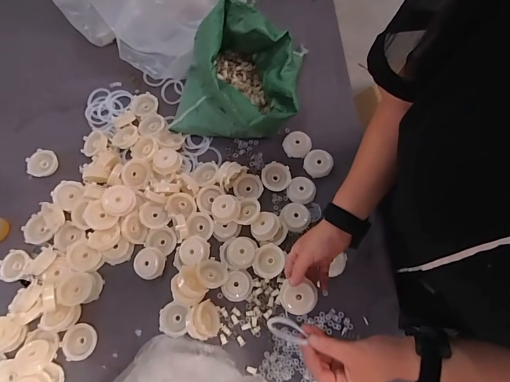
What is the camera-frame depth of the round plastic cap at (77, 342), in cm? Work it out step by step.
Edge pixels: (79, 323), (79, 360)
Physical span across the line of sight ≈ 6.2 cm
Apparent span = 360 − 323 = 37 px
Focal length ≈ 310 px
Distance = focal length × physical span ÷ apparent span = 310 × 6.2 ÷ 37 = 51.9 cm
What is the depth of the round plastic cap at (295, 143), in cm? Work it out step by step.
Edge pixels: (282, 145), (312, 145)
Physical span across the line of sight ≈ 5.8 cm
Apparent span = 312 − 282 = 30 px
Distance = focal length × physical span ÷ apparent span = 310 × 5.8 ÷ 30 = 59.9 cm
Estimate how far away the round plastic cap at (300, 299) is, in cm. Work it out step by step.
Edge pixels: (278, 297), (317, 297)
Physical span across the line of sight ≈ 5.7 cm
Apparent span = 317 − 278 = 39 px
Distance = focal length × physical span ÷ apparent span = 310 × 5.7 ÷ 39 = 45.3 cm
